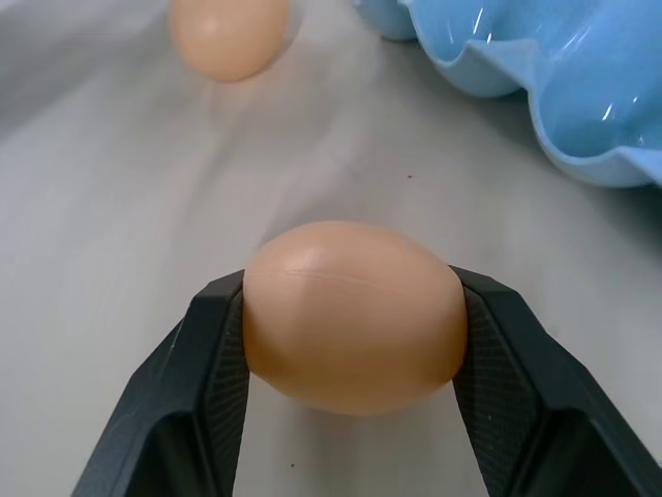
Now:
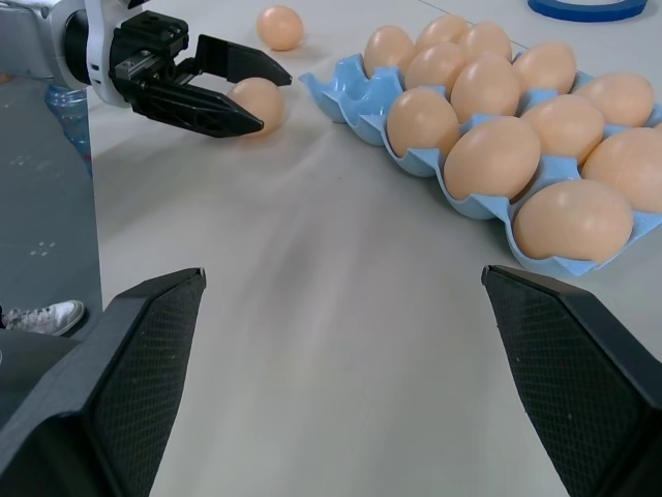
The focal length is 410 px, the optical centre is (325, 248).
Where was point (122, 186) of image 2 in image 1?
out of view
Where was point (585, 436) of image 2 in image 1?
on the gripper
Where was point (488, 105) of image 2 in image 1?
out of view
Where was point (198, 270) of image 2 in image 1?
on the gripper
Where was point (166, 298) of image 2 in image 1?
on the gripper
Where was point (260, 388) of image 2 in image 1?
out of view
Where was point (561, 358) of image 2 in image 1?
on the gripper
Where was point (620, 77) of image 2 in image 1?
out of view
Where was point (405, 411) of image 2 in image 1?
out of view
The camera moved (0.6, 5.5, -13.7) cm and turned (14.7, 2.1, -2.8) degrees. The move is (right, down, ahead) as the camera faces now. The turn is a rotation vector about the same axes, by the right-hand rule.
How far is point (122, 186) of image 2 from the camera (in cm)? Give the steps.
Match in image 1: out of view, so can't triangulate
Depth ≈ 28.2 cm
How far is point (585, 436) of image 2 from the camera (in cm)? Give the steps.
Match in image 1: it moves with the camera, so can't triangulate
Depth ≈ 6.5 cm
